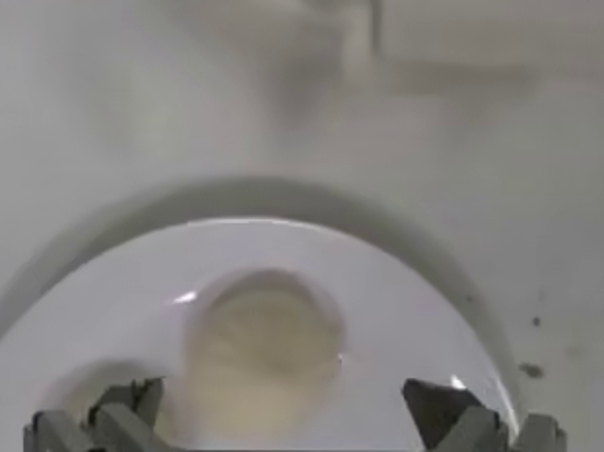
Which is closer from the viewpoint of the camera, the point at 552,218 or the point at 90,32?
the point at 90,32

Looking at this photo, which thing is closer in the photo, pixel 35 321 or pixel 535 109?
pixel 35 321

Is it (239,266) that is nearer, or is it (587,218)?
(239,266)

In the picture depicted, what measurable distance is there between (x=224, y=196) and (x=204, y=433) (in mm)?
130

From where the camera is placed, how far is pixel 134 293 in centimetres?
32.7

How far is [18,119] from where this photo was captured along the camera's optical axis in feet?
1.09

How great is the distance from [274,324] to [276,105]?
122mm

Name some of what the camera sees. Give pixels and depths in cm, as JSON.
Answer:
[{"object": "plate", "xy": [391, 313], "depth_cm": 35.6}]

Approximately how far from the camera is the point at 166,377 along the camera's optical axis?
1.104 ft

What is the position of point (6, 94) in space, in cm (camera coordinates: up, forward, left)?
(7.1, 33.3, 16.0)

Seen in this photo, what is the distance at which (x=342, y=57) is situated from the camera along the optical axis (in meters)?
0.37

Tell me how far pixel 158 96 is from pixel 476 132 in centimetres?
18.5

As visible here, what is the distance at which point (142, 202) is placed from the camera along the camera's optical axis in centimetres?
34.4

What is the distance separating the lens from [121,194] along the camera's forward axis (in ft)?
1.12

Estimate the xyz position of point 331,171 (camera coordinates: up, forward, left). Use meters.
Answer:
(0.031, 0.364, -0.016)

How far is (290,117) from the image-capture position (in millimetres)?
361

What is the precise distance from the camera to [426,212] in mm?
373

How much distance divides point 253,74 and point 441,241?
0.14 meters
